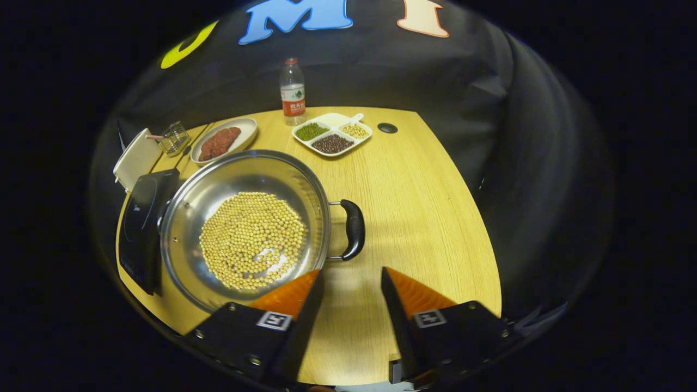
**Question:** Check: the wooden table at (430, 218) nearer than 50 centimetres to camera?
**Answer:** Yes

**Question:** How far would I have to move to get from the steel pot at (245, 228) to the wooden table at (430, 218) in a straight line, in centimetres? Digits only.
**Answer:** 28.7

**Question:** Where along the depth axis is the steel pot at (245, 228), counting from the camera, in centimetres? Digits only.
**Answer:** 22.3

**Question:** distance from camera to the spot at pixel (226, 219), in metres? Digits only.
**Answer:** 0.227

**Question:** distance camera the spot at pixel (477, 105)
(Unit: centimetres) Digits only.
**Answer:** 38.4

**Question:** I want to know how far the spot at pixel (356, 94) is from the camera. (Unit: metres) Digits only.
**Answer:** 0.454

